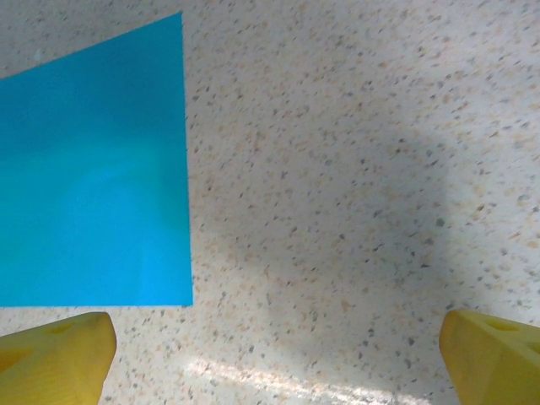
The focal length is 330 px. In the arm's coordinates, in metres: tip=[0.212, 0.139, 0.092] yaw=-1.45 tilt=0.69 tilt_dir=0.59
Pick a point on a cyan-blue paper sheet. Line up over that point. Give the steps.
Cyan-blue paper sheet: at (94, 215)
Where the gripper would land: (331, 294)
Gap right in the picture: about -0.166 m
Gap up in the picture: about 0.048 m
Picture right, in the arm's axes = (cos(yaw), sin(yaw)) = (cos(-1.45), sin(-1.45)) = (0.121, -0.993)
Picture up, in the arm's axes = (-sin(yaw), cos(yaw)) = (0.993, 0.121)
Move = gap right * picture right + gap up * picture up = -0.166 * (0.121, -0.993) + 0.048 * (0.993, 0.121) = (0.028, 0.171) m
Goal = tip + move = (0.212, 0.139) + (0.028, 0.171) = (0.240, 0.310) m
Length of the move = sqrt(0.028^2 + 0.171^2) = 0.173 m
Lined up already (within 0.02 m)? 0.173 >= 0.02, so no
